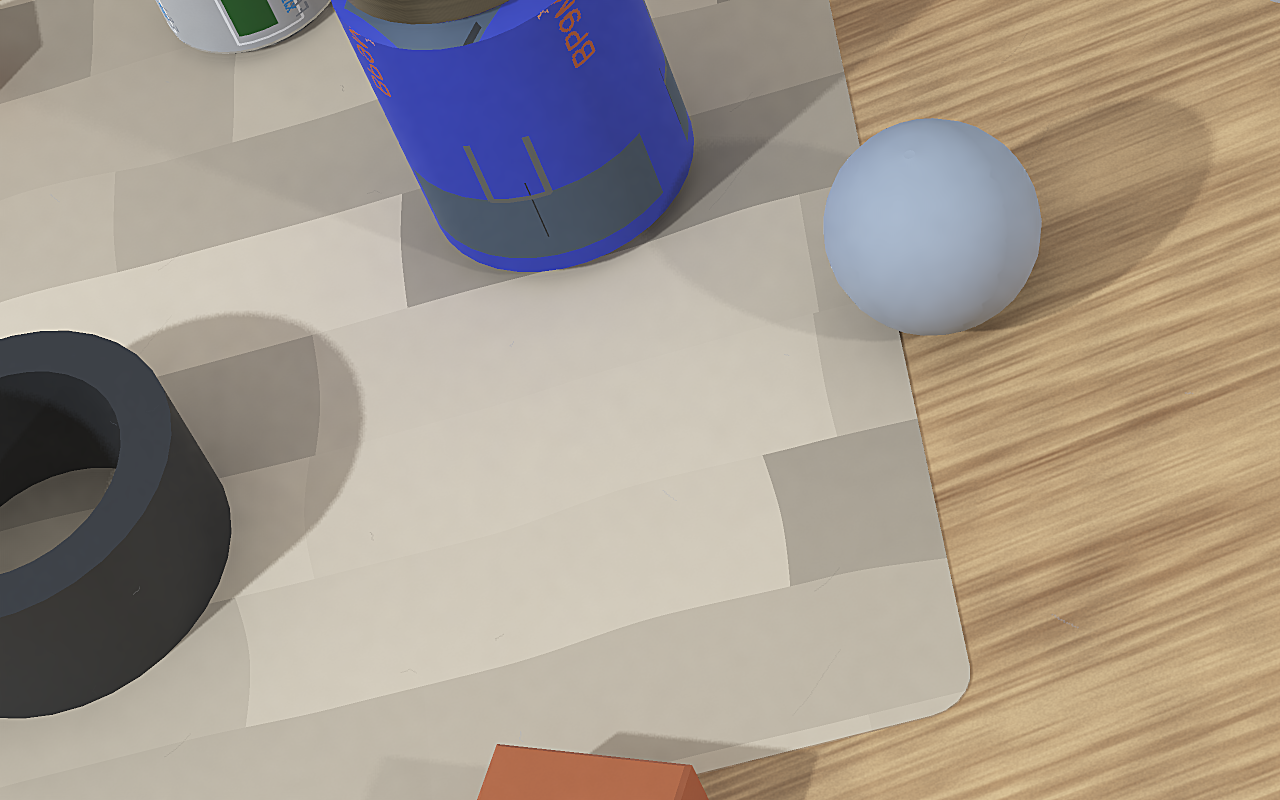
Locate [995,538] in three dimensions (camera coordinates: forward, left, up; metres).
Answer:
(0.912, -0.098, -0.038)

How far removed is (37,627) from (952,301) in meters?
0.27

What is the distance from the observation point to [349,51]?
1110 millimetres

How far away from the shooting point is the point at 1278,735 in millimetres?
849

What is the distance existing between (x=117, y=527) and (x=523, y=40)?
180 millimetres

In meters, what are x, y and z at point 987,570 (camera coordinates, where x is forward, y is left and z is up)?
(0.906, -0.095, -0.047)

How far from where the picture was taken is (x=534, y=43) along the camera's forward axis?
944 mm

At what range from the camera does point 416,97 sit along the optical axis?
0.96m

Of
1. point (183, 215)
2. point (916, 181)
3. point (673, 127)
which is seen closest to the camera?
point (916, 181)

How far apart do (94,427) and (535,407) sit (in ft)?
0.44

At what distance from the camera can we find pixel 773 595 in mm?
920

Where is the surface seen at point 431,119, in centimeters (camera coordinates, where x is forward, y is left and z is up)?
(96.8, 6.1, 8.2)

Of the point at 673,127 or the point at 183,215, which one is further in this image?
the point at 183,215

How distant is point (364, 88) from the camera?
3.598 feet

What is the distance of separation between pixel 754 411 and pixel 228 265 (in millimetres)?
198

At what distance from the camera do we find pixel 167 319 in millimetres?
1054

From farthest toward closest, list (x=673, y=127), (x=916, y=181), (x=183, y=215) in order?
(x=183, y=215) > (x=673, y=127) > (x=916, y=181)

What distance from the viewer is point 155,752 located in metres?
0.94

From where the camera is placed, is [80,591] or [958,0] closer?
[80,591]

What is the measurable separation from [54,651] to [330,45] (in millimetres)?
264

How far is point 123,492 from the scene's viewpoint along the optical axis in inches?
37.22

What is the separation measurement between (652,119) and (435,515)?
0.14m
